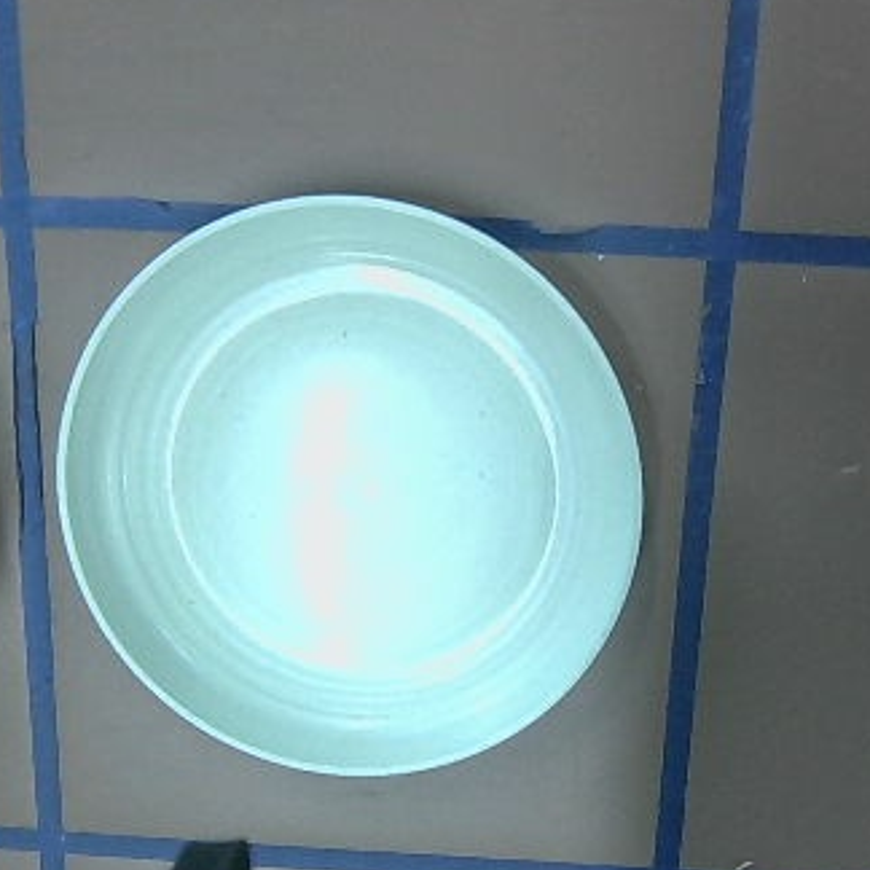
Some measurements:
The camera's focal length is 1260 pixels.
left shift needed to align gripper with the pale mint-green plate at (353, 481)? Yes or no?
yes

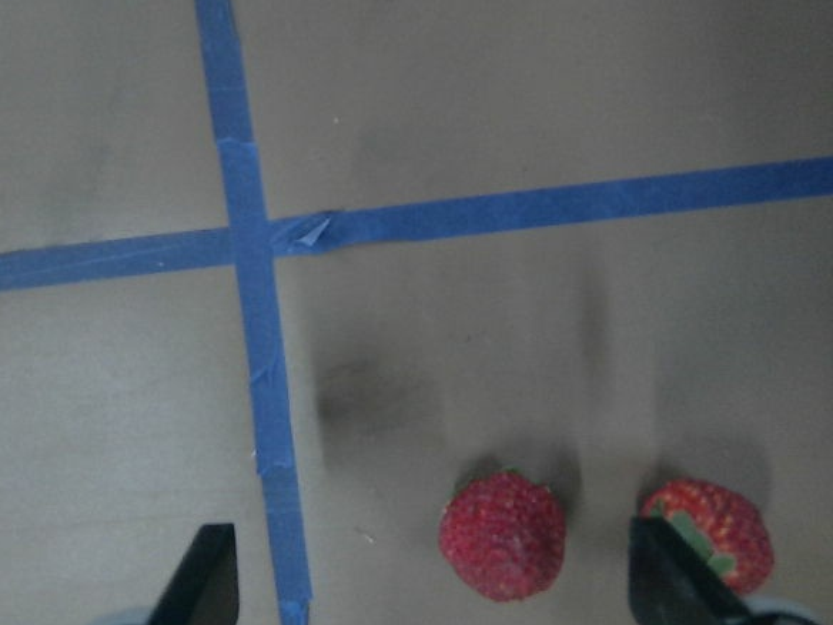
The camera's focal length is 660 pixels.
left shift needed to align gripper with the blue tape at (254, 260)? Yes or no?
yes

